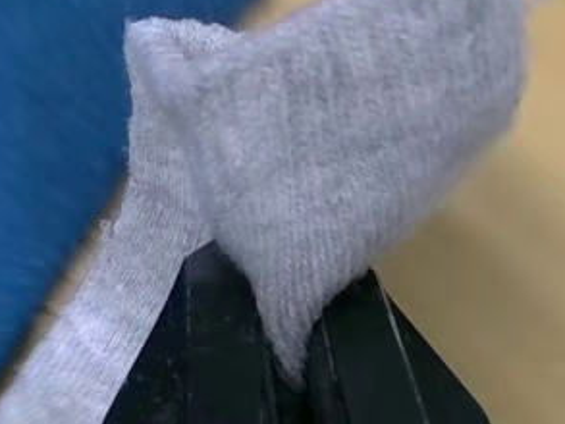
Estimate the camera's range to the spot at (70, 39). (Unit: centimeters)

12.2 cm

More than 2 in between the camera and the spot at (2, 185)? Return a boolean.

true

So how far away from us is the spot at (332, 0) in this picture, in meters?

0.068 m

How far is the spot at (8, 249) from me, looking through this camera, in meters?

0.119 m

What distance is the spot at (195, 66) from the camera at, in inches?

2.8 in

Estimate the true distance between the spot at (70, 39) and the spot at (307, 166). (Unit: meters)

0.068 m

